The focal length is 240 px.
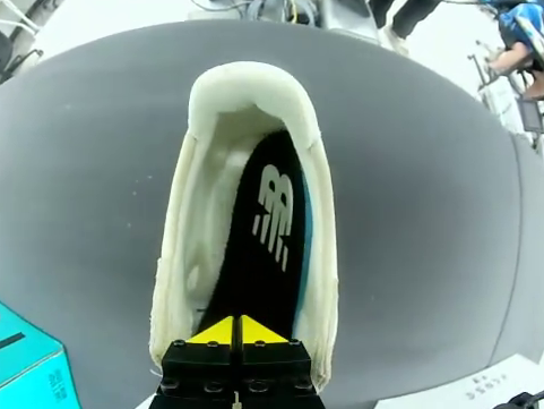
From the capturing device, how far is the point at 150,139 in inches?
7.30

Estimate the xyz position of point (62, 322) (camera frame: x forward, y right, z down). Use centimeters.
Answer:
(16.0, -22.5, 12.4)

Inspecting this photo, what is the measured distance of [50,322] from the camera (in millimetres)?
158

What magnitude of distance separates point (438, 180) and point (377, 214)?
0.286 ft

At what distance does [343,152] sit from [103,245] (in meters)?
0.23

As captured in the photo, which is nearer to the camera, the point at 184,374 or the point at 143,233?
the point at 184,374

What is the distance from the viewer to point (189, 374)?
6.5 cm

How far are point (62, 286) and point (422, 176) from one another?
37.9 cm

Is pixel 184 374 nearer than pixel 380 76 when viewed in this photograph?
Yes

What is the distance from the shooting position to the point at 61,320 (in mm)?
160

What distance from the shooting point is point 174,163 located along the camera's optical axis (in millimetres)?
184

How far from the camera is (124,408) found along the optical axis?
15.4 cm

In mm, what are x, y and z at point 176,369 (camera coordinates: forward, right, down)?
(65, -32, 59)

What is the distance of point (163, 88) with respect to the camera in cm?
19.1

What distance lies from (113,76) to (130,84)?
32mm

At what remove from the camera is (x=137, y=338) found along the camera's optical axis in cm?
16.7

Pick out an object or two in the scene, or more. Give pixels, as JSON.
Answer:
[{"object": "dark insole", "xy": [266, 231]}]

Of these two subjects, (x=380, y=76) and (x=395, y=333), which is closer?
(x=395, y=333)
